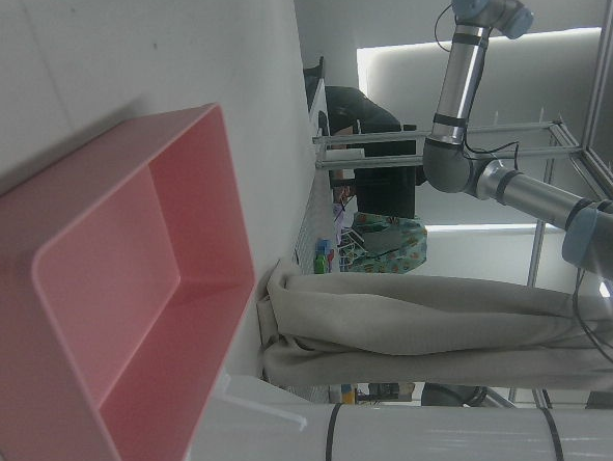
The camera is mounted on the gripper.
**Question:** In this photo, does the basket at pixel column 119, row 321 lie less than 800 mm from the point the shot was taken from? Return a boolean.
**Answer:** True

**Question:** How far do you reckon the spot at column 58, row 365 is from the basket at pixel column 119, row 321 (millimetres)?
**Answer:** 226 mm

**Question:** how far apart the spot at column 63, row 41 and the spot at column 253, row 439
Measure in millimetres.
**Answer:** 486 mm

